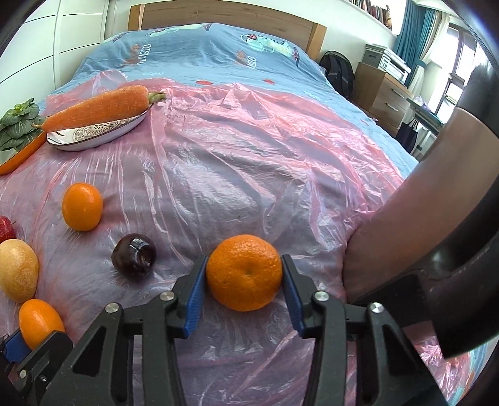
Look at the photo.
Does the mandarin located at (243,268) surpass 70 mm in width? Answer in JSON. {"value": false}
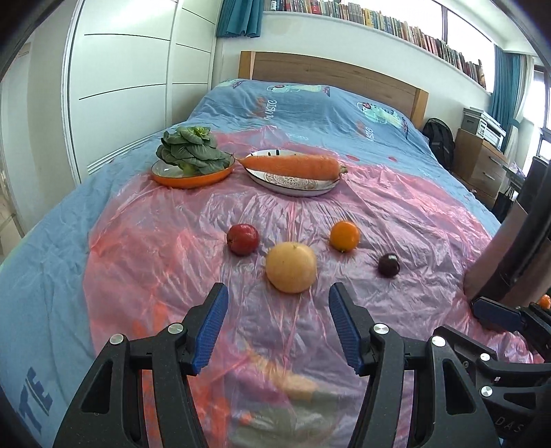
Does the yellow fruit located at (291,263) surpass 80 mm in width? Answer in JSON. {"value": false}
